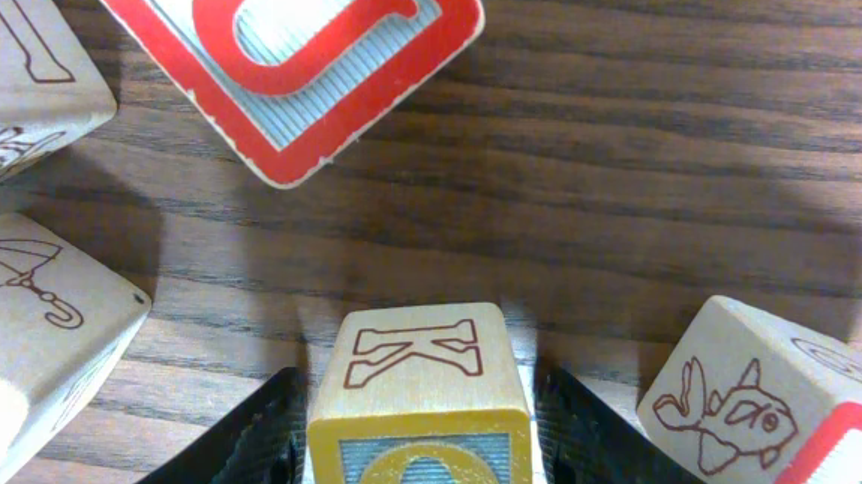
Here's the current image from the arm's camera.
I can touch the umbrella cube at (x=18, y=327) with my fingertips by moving 57 millimeters to the left, 28 millimeters up and 15 millimeters back.
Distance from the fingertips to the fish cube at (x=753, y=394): 56 millimeters.
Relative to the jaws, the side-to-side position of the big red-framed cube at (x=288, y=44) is 12 millimeters to the left.
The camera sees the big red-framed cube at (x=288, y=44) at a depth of 49 millimeters.
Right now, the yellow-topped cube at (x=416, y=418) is 33 millimeters from the gripper tips.
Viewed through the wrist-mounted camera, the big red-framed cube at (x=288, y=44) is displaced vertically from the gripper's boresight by 67 millimeters up.
